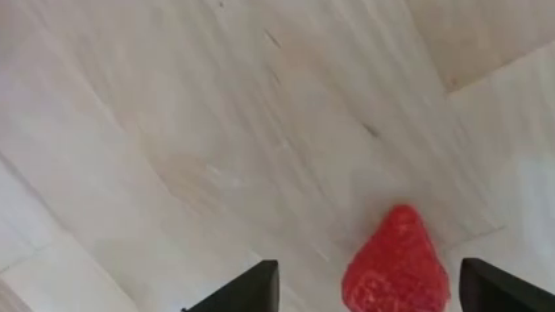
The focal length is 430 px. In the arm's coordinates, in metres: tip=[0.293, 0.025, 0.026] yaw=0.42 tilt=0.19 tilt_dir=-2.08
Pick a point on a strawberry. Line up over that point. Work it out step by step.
Strawberry: pixel (394, 278)
Spot straight below the gripper: (375, 217)
Error right in the picture: about 0.007 m
Error up in the picture: about -0.012 m
Picture right, in the arm's axes = (cos(yaw), sin(yaw)) = (cos(0.42), sin(0.42)) = (0.913, 0.408)
Picture up, in the arm's axes = (-sin(yaw), cos(yaw)) = (-0.408, 0.913)
Move = error right * picture right + error up * picture up = 0.007 * (0.913, 0.408) + (-0.012) * (-0.408, 0.913) = (0.011, -0.008) m
New position = tip + move = (0.293, 0.025) + (0.011, -0.008) = (0.304, 0.017) m
Length of the move = sqrt(0.011^2 + (-0.008)^2) = 0.014 m
Lined up before moving (within 0.02 m)? 0.014 < 0.02, so yes
